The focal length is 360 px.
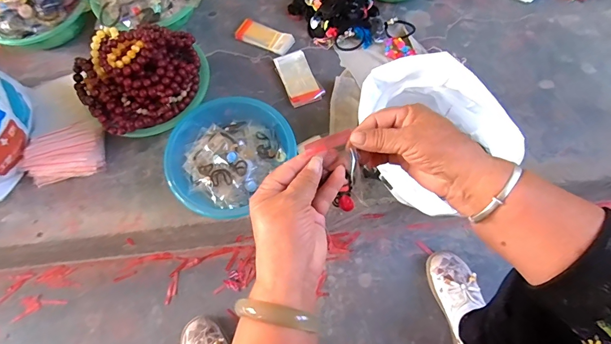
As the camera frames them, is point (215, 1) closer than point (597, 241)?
No

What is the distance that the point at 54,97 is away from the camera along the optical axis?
77.8 centimetres

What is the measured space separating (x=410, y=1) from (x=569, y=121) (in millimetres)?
442

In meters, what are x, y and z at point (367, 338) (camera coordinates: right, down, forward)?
(0.131, 0.351, 0.748)

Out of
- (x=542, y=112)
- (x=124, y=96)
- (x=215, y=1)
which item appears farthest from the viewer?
(x=215, y=1)

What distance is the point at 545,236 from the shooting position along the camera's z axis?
0.285 m

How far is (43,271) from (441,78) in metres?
0.934

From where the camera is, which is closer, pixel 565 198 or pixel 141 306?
pixel 565 198

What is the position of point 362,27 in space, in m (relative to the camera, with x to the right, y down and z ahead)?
(0.125, -0.317, 0.780)

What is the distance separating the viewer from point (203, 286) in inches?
31.88

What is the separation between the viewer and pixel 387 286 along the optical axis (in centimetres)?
78.8

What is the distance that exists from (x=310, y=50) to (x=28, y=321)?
853mm

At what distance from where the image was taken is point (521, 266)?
31.7cm

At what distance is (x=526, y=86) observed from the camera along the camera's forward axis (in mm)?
752

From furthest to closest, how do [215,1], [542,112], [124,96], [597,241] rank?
1. [215,1]
2. [542,112]
3. [124,96]
4. [597,241]

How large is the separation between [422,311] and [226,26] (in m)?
0.775

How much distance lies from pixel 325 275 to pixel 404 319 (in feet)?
0.631

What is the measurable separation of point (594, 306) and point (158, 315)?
75.8 centimetres

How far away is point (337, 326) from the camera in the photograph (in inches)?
29.63

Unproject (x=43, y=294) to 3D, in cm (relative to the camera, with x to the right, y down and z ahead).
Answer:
(-59.0, 27.6, 80.0)

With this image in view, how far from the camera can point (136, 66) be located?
61.1cm

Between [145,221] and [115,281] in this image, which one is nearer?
[145,221]

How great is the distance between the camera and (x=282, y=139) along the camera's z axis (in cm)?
64.7
